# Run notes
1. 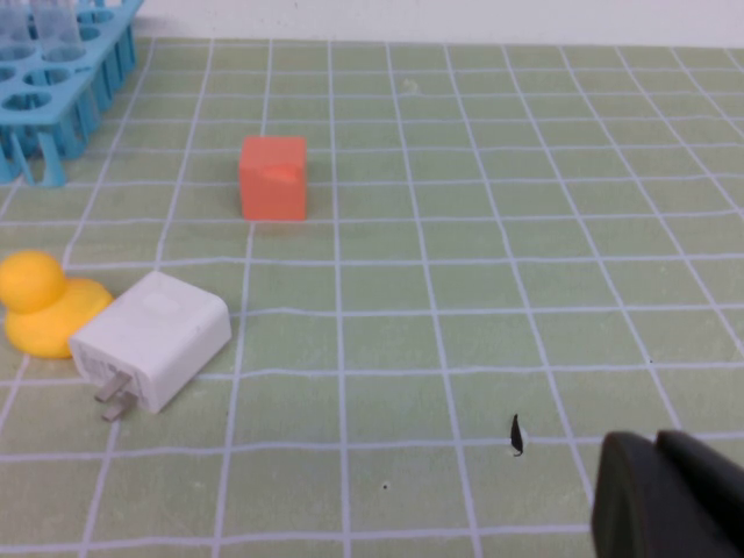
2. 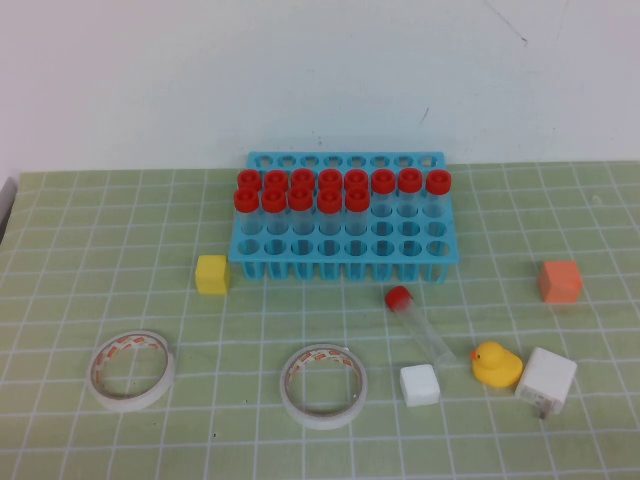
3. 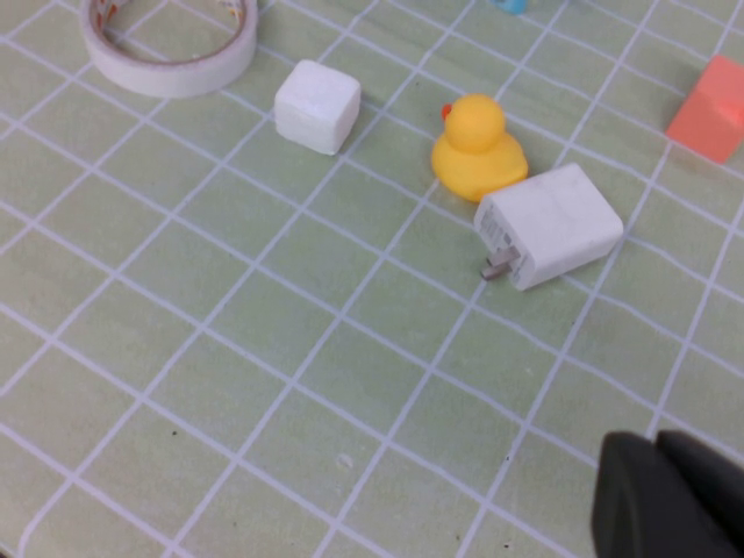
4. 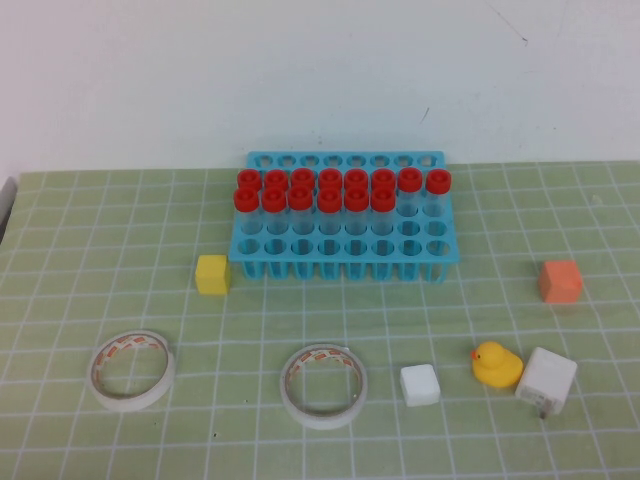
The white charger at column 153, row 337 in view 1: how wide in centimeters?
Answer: 6.7
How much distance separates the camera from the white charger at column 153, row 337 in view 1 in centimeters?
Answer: 31.3
